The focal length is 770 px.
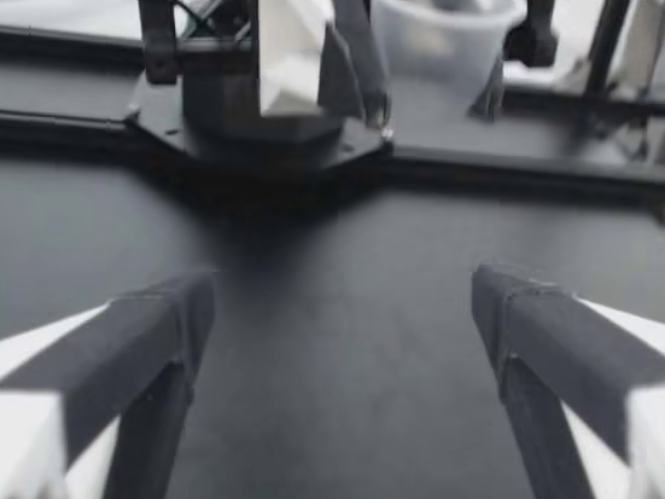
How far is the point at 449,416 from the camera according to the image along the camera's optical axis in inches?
15.18

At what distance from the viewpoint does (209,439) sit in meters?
0.360

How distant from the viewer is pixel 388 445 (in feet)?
1.203

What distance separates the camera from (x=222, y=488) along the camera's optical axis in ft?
1.110

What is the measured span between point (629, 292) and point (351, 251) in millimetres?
180

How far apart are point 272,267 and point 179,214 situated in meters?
0.082

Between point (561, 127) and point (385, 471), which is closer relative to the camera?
point (385, 471)

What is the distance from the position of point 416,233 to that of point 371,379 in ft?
0.480

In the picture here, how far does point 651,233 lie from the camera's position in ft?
1.808

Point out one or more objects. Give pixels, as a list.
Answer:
- cup (442, 24)

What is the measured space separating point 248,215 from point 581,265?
0.737ft

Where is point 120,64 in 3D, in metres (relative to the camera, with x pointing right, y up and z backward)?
(-0.189, 0.165, -0.693)

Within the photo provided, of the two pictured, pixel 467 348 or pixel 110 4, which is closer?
pixel 467 348

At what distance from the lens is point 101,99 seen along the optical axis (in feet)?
2.077

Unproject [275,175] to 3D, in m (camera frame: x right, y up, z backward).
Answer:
(-0.039, 0.051, -0.538)

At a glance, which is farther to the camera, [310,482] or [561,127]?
[561,127]

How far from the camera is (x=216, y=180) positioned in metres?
0.549

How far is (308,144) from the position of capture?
55.6 centimetres
